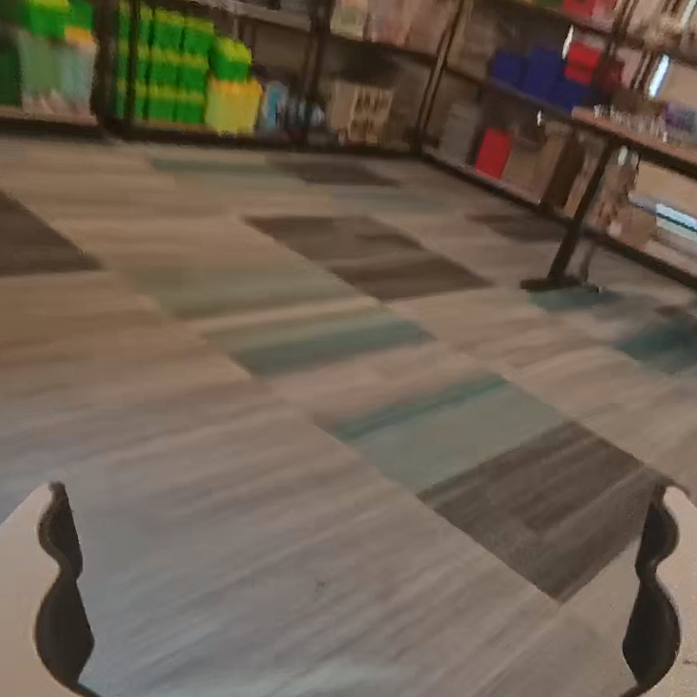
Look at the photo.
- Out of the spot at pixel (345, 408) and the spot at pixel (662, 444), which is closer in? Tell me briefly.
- The spot at pixel (345, 408).
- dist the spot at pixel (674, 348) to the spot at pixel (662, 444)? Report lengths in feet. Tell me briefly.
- Best guess: 3.9 ft.
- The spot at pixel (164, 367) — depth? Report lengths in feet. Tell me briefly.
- 6.6 ft from the camera.
